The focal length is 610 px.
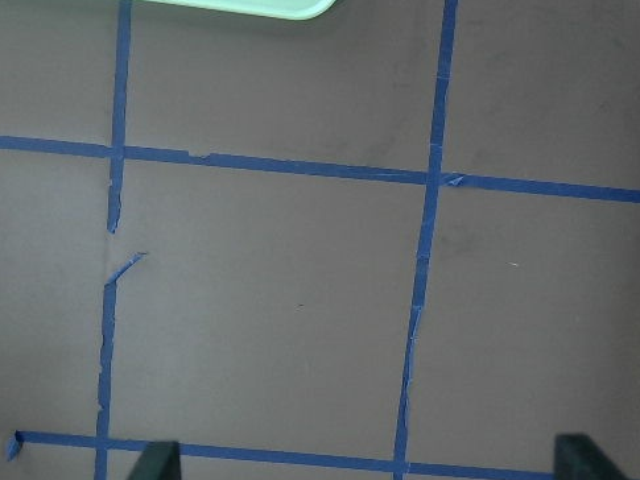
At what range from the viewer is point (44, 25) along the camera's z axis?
1.482ft

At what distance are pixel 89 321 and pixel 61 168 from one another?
4.79 inches

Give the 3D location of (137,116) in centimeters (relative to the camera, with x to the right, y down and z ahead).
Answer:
(-13.8, -9.4, 46.2)

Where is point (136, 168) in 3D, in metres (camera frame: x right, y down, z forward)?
(-0.140, -0.055, 0.468)

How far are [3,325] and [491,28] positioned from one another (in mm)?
442

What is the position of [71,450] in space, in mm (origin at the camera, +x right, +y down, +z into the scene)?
(-202, 172, 500)

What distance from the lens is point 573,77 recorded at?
1.510 ft

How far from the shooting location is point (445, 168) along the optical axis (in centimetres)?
47.0

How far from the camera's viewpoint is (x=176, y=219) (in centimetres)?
47.4

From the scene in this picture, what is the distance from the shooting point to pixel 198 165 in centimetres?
46.8

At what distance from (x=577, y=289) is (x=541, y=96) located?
153 millimetres

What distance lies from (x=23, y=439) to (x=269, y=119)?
1.075 feet

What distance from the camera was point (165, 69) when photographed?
1.499ft

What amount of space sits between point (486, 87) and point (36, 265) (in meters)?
0.37

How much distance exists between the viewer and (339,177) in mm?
470

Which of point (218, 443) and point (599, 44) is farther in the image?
point (218, 443)

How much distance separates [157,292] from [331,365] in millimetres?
150

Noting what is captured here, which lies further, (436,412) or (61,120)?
(436,412)

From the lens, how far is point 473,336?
1.606 feet

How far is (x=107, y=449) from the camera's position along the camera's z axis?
0.50 meters

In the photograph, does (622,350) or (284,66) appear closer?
(284,66)
